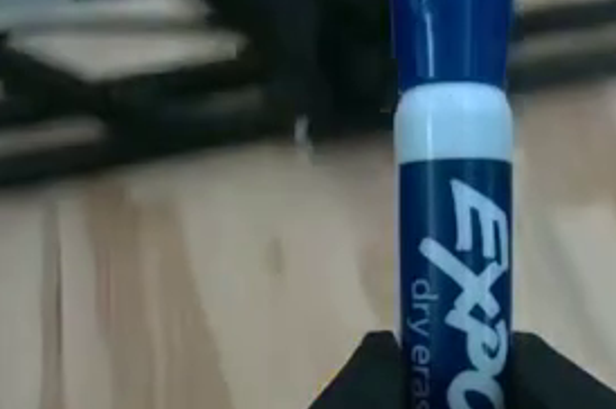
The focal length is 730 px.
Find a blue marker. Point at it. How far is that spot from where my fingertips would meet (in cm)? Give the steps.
Where the fingertips would meet: at (453, 358), depth ≈ 10.9 cm
Blue marker: at (453, 230), depth ≈ 8.8 cm
Forward = object depth − fingertip depth = 8.8 − 10.9 = -2.1 cm
Right of the fingertips ≈ -0.2 cm
Down from the fingertips ≈ -1.9 cm
Straight-line distance = √(forward² + right² + down²) = √((-2.1)² + (-0.2)² + (-1.9)²) = 2.8 cm
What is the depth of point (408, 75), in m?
0.093
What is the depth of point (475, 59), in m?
0.090
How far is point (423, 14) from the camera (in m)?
0.091
